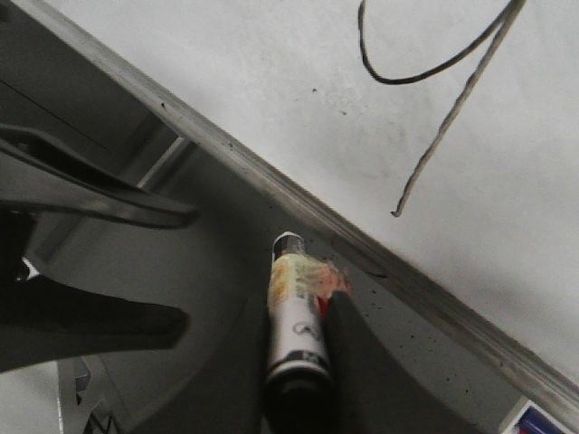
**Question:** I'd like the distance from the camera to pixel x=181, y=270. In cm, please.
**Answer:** 128.5cm, roughly.

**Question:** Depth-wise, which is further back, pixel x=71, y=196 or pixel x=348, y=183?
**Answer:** Pixel x=348, y=183 is the farther one.

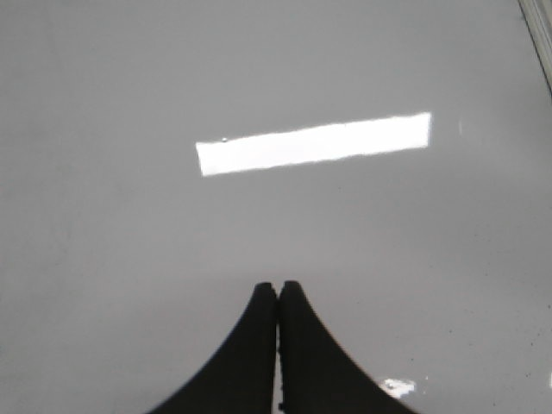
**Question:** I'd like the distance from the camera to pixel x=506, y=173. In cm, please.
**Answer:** 23.1cm, roughly.

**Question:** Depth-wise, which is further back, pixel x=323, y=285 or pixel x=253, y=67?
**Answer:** Pixel x=253, y=67 is the farther one.

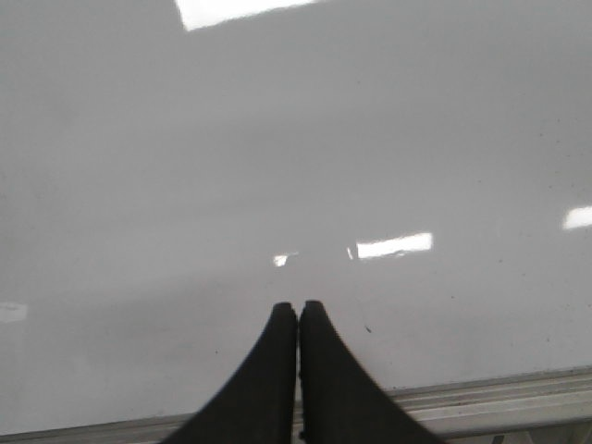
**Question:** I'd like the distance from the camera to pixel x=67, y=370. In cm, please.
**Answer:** 18.5cm, roughly.

